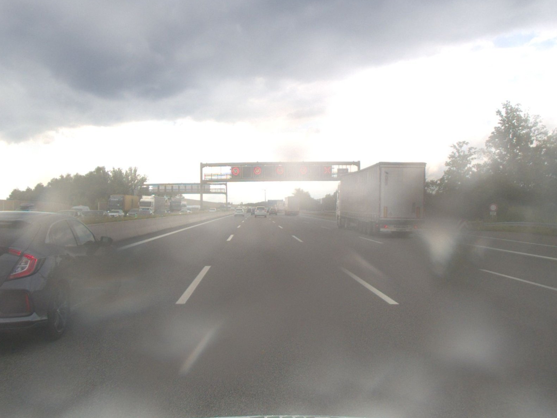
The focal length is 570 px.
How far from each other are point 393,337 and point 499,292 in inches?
184

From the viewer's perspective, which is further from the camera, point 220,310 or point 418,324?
point 220,310

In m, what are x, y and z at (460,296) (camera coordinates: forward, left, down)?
(10.45, -3.30, 1.51)

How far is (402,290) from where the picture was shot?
10.9 m

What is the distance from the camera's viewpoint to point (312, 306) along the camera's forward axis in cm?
915

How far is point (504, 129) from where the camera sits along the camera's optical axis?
6558cm

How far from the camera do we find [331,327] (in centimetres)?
742

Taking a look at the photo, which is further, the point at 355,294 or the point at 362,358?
the point at 355,294

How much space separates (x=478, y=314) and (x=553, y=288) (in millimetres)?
4061

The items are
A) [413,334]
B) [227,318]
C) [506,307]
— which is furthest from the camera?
[506,307]

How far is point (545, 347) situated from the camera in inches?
257

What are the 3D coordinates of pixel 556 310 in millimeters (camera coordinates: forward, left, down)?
(8969, -4312, 1495)

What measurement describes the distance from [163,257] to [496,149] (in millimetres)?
56503

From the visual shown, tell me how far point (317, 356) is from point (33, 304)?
3.03 m

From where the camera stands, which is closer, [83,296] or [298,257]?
[83,296]

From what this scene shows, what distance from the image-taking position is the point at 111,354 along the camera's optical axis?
5.94 metres

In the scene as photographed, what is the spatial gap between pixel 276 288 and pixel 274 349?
4788mm

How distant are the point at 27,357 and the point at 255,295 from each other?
469 cm

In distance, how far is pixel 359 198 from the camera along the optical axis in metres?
37.9

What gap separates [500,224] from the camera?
50850mm

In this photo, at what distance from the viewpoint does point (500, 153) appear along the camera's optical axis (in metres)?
65.4

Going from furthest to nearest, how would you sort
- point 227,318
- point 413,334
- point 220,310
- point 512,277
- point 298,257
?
point 298,257 → point 512,277 → point 220,310 → point 227,318 → point 413,334

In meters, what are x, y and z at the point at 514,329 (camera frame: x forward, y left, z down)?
(7.56, -3.09, 1.50)
